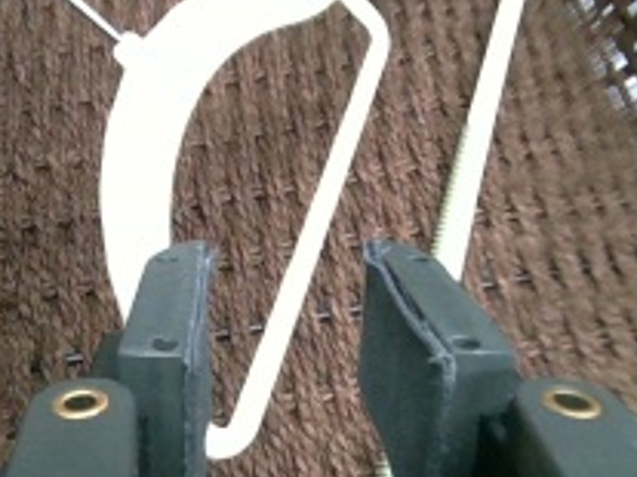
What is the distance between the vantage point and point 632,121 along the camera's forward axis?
0.949 ft

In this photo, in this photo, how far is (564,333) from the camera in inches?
9.49

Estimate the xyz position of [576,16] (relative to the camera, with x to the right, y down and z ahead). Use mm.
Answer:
(111, -97, 314)

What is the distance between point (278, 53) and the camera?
0.274m

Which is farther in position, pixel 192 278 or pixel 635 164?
pixel 635 164

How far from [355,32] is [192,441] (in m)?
0.239

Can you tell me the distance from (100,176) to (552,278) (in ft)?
0.543

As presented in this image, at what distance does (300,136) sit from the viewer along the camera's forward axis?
0.844 feet

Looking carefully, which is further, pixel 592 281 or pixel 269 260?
pixel 592 281

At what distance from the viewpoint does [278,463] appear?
8.00 inches

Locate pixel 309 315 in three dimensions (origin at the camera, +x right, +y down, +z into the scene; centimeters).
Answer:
(-0.4, 2.6, 22.8)

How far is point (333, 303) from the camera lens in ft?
0.759

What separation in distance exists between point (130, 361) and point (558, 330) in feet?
0.647

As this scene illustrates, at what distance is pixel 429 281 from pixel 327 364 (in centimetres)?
13.2

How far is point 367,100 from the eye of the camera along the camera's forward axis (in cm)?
26.8

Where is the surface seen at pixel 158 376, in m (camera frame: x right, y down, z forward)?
(-0.018, 0.016, 0.073)

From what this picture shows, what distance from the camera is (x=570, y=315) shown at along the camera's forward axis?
24.4cm

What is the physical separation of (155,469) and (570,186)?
0.231 m

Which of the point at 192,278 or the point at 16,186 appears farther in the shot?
the point at 16,186

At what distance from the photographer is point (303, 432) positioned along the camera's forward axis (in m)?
0.209

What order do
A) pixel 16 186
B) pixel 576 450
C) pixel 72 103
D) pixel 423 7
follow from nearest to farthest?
pixel 576 450 < pixel 16 186 < pixel 72 103 < pixel 423 7

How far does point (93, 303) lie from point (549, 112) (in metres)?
0.195

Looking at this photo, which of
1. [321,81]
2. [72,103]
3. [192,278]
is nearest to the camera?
[192,278]
